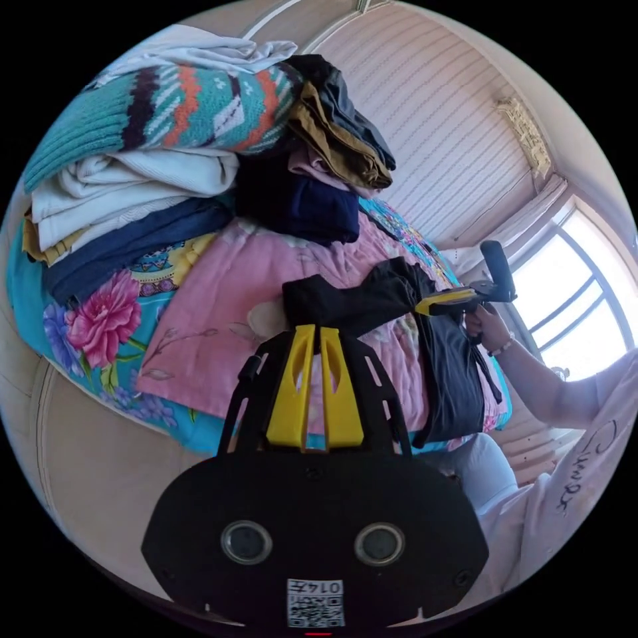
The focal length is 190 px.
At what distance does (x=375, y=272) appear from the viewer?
2.253 ft

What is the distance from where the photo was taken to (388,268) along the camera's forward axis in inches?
33.26
